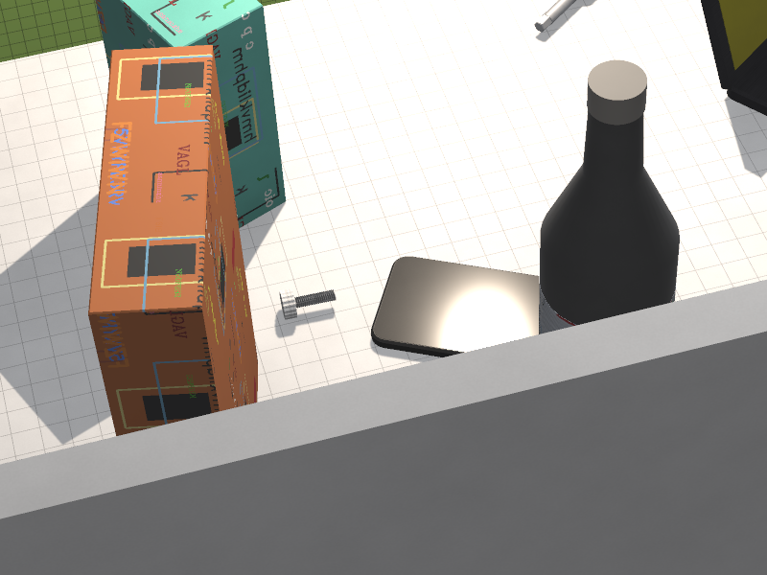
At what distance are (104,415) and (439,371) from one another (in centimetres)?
69.8

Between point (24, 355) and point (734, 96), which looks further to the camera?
point (734, 96)

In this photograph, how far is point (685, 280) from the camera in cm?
136.5

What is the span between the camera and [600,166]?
1.083m

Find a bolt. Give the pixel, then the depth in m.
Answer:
(303, 301), 1.353 m

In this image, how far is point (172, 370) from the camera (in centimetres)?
104.1

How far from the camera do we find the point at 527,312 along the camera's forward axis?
1342mm

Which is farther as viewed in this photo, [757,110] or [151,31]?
[757,110]

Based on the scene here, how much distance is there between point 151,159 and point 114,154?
2.0cm

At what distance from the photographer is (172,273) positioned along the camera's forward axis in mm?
1022

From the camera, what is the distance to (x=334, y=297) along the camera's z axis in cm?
135.5

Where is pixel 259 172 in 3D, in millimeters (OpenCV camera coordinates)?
(-83, -77, 1392)

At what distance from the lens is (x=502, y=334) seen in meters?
1.331

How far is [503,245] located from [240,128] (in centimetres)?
19.3

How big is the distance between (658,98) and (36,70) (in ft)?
1.482

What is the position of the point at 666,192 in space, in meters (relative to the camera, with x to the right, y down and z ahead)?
(0.192, -0.065, 1.419)

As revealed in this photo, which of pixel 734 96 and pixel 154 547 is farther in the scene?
pixel 734 96

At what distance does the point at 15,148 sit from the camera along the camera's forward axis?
4.847ft
